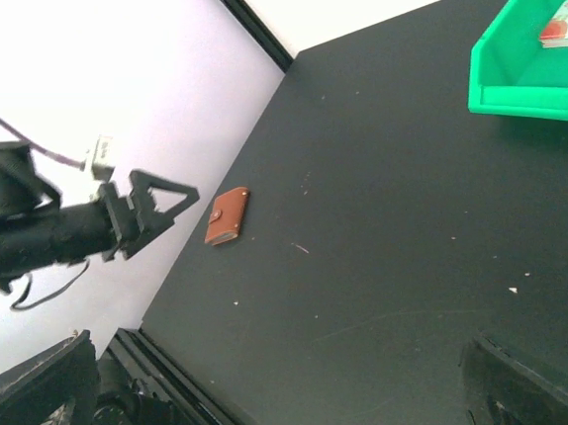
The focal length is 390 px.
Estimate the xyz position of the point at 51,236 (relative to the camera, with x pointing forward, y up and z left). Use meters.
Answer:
(0.361, -0.023, 0.224)

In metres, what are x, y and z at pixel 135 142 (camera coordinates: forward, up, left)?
(0.768, 0.140, 0.300)

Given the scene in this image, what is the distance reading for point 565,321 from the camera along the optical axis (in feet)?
0.99

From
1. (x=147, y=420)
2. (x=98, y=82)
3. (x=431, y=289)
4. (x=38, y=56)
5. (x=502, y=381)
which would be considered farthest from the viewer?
(x=98, y=82)

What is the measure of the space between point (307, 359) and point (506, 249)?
0.771 feet

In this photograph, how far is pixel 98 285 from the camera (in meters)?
0.75

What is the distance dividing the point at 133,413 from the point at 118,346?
30.4 centimetres

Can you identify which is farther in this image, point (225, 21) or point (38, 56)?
point (225, 21)

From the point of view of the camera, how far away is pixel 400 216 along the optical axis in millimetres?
462

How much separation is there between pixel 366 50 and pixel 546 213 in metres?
0.48

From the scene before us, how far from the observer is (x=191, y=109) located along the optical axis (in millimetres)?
838

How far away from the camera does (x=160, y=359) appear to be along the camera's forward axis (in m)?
0.63

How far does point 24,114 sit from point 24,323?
1.220ft

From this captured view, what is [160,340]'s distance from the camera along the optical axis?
65.7 centimetres

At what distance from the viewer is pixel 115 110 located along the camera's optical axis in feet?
2.42

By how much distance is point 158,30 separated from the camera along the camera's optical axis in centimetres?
77.6

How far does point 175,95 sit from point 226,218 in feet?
1.01

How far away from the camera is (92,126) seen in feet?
2.35

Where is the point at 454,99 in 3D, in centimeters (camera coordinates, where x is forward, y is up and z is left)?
(50.7, 14.5, -21.9)

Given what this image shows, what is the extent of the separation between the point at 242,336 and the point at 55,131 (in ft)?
1.63

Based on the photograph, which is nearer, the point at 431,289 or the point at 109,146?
the point at 431,289

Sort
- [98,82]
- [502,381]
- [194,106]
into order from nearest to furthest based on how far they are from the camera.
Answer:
[502,381]
[98,82]
[194,106]
